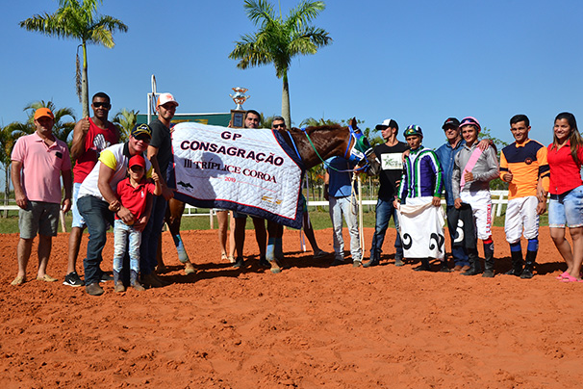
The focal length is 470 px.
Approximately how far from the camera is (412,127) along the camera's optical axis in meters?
6.96

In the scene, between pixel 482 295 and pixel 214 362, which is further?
pixel 482 295

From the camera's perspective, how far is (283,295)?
5491mm

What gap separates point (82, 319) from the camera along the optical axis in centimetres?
452

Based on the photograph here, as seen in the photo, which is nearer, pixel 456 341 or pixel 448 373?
pixel 448 373

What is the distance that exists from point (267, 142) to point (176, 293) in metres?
2.41

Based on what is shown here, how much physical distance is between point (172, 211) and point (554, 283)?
5.04 m

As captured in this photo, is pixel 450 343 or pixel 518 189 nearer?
pixel 450 343

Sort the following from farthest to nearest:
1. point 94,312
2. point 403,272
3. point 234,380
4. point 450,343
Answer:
1. point 403,272
2. point 94,312
3. point 450,343
4. point 234,380

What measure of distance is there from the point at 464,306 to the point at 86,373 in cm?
362

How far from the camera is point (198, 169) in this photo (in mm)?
6335

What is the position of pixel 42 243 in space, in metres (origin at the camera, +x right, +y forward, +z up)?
(-3.15, 6.03, -0.61)

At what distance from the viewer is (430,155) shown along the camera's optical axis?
6662 millimetres

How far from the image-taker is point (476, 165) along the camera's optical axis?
6257mm

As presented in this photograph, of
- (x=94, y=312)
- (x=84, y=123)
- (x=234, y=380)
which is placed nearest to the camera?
(x=234, y=380)

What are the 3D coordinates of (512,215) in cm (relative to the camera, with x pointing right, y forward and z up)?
(290, 620, -27)

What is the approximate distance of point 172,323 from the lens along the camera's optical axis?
4.43 meters

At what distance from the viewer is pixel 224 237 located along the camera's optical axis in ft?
27.0

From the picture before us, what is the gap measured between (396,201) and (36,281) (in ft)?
16.5

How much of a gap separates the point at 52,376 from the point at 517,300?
14.7 ft

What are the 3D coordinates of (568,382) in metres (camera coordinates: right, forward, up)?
(1.80, 3.08, -1.22)

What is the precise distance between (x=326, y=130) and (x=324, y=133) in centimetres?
6

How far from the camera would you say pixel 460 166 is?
255 inches
